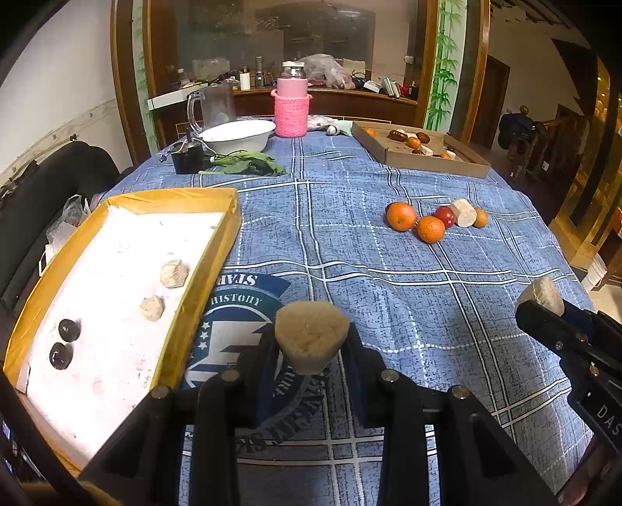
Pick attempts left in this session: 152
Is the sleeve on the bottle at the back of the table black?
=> No, the sleeve on that bottle is pink.
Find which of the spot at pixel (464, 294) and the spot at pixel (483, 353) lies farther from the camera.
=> the spot at pixel (464, 294)
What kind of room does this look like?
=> An indoor room with wood trim
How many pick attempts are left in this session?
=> 152 pick attempts
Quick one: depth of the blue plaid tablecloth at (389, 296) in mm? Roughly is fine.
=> 202mm
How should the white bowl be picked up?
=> Gently by the rim, keeping it level
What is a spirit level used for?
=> It is used to check whether a surface is level or upright.
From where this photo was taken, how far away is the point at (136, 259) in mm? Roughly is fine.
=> 225mm
